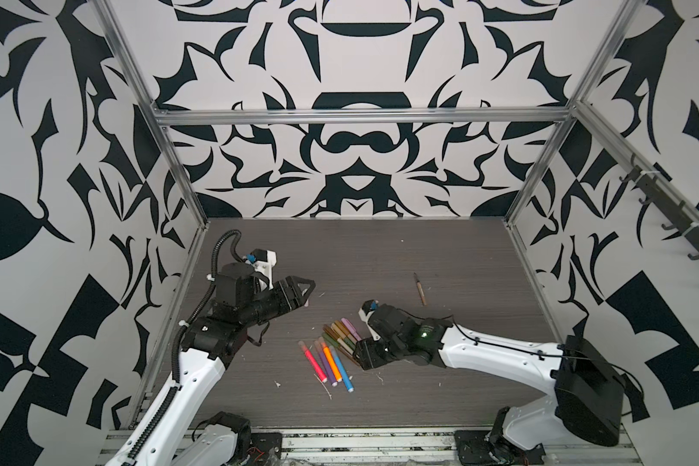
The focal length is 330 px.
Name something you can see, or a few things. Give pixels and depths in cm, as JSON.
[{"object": "tan pen ochre cap", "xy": [420, 288], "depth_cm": 103.0}]
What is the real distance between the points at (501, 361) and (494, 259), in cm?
69.9
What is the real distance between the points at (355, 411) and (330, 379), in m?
0.10
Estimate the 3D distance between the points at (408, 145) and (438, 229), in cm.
34.5
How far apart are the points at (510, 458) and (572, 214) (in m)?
0.71
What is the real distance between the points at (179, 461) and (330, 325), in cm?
49.6
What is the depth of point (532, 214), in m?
1.16
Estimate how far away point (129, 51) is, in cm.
82.4
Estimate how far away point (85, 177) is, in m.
0.72
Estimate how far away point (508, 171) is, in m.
1.12
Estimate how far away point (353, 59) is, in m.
0.85
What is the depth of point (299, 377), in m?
0.87
